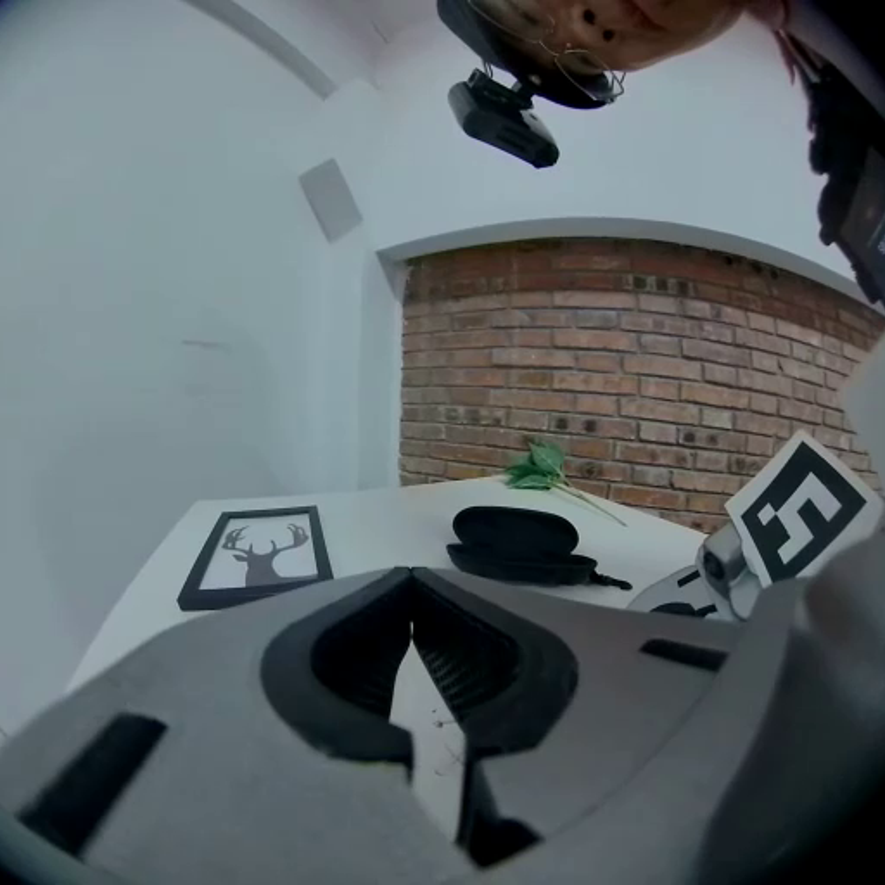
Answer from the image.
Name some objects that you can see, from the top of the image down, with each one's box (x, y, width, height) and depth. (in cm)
- green artificial plant: [505, 441, 121, 84], 53.9 cm
- black picture frame: [176, 506, 158, 106], 18.2 cm

